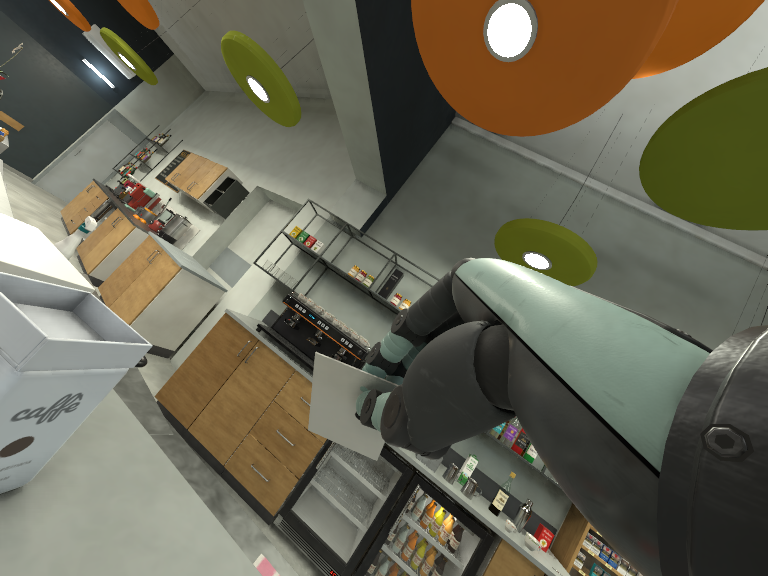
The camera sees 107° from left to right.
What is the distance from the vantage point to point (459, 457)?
7.957 ft

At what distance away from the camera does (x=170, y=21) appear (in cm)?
563.7

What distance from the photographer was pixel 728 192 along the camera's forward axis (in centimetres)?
168.8

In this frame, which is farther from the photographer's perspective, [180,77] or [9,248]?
[180,77]

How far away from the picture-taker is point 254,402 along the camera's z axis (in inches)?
84.53

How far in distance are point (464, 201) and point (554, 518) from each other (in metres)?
2.96

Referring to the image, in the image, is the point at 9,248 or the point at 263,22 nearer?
the point at 9,248

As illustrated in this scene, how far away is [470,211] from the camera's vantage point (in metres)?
3.11

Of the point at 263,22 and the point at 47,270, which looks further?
the point at 263,22

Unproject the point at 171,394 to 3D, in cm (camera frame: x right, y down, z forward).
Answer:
(-165.4, 82.9, 221.7)

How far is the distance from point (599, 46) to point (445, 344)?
1415 millimetres

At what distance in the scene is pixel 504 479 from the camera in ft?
7.75

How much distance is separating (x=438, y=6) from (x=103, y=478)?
66.19 inches

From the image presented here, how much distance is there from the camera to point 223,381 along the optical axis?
2.21m

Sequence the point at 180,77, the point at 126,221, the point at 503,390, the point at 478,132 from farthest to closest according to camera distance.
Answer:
the point at 180,77 → the point at 126,221 → the point at 478,132 → the point at 503,390

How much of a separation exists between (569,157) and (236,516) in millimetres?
3819

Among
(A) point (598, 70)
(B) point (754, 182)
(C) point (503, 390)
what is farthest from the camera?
(B) point (754, 182)

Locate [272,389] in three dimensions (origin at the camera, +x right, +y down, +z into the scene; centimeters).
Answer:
(-84.7, 77.1, 216.4)

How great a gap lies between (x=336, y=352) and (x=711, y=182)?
273.2cm

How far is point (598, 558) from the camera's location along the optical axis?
1.97 m

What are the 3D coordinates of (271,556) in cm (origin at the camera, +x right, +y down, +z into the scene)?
(-26.6, 63.5, 67.4)

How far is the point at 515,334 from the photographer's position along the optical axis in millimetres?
69

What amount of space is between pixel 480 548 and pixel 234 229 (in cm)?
446.0
